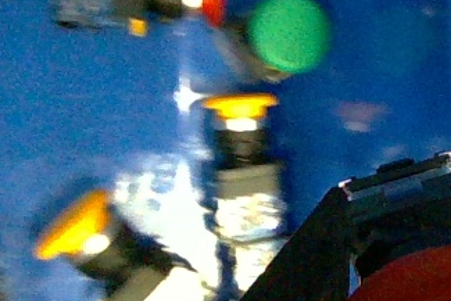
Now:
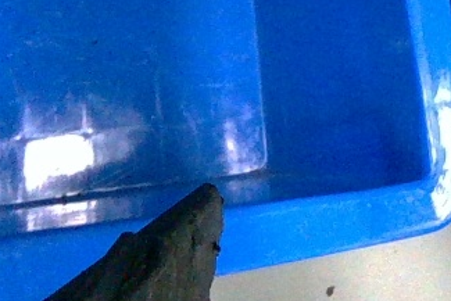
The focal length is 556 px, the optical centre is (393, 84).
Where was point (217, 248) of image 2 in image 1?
on the gripper
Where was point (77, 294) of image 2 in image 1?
on the gripper
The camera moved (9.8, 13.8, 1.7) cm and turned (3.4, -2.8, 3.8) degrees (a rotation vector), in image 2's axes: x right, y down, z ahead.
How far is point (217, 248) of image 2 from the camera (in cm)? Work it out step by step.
Same point in image 1: it moves with the camera, so can't triangulate
Estimated depth ≈ 9.8 cm
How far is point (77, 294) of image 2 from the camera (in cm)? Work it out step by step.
Same point in image 1: it moves with the camera, so can't triangulate
Estimated depth ≈ 7.0 cm
